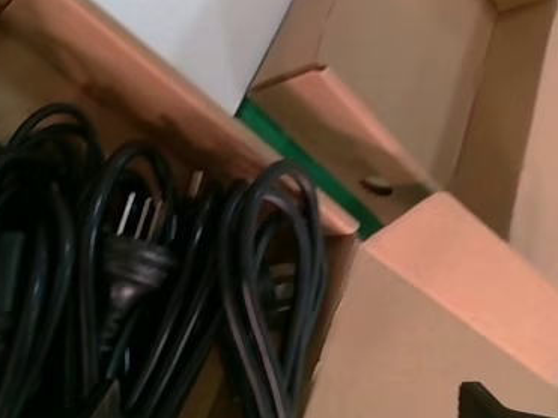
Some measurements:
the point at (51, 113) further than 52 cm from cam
no
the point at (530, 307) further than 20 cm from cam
yes
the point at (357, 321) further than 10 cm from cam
yes
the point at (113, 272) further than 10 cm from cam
yes
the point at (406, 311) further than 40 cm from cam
no
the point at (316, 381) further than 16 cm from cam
yes
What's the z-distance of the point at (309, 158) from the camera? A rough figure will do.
~34 cm
